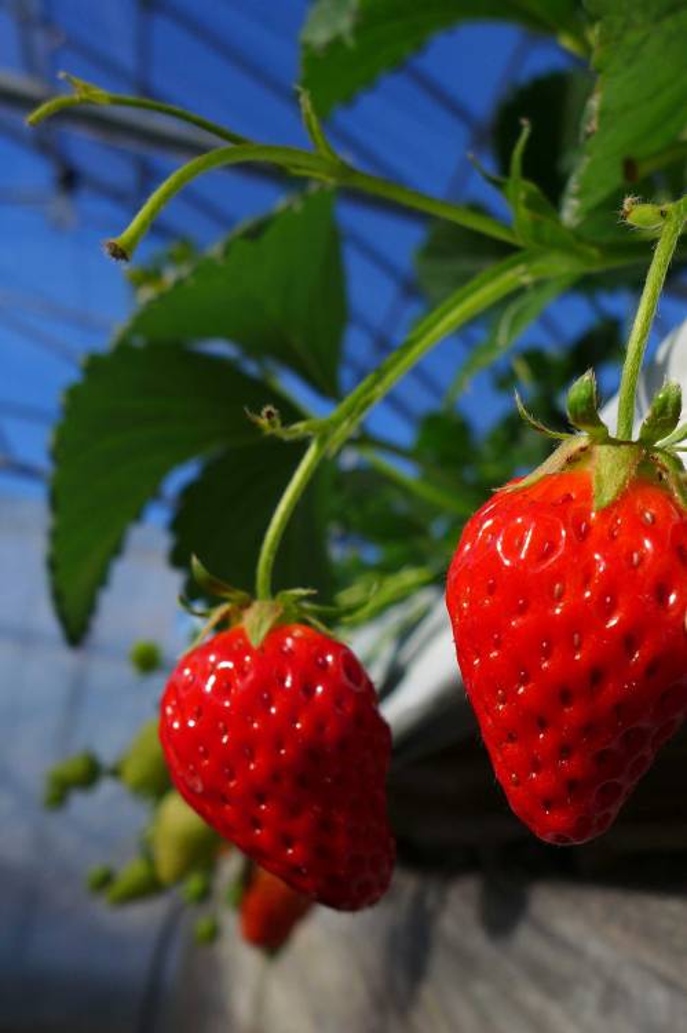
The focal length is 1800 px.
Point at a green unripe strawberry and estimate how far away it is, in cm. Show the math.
Pixel: (181, 840)
Endpoints: (172, 789), (183, 876)
Size in pixels = sqrt((183 - 172)^2 + (876 - 789)^2) = 88 px
Real size: about 2.6 cm
Depth = focal length * real size / size in pixels = 1800 * 2.6 / 88 = 53.2 cm
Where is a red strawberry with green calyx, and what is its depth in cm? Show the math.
Pixel: (284, 755)
Endpoints: (220, 634), (364, 906)
Size in pixels = sqrt((364 - 220)^2 + (906 - 634)^2) = 308 px
Real size: about 4.6 cm
Depth = focal length * real size / size in pixels = 1800 * 4.6 / 308 = 26.9 cm
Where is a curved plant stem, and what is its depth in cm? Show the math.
Pixel: (274, 157)
Endpoints: (35, 112), (514, 236)
Size in pixels = sqrt((514 - 35)^2 + (236 - 112)^2) = 495 px
Real size: about 7.0 cm
Depth = focal length * real size / size in pixels = 1800 * 7.0 / 495 = 25.5 cm
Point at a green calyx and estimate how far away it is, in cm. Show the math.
Pixel: (252, 608)
Endpoints: (181, 599), (337, 612)
Size in pixels = sqrt((337 - 181)^2 + (612 - 599)^2) = 157 px
Real size: about 2.4 cm
Depth = focal length * real size / size in pixels = 1800 * 2.4 / 157 = 27.5 cm
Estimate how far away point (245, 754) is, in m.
0.27
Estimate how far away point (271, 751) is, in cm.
26.6
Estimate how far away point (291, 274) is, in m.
0.37
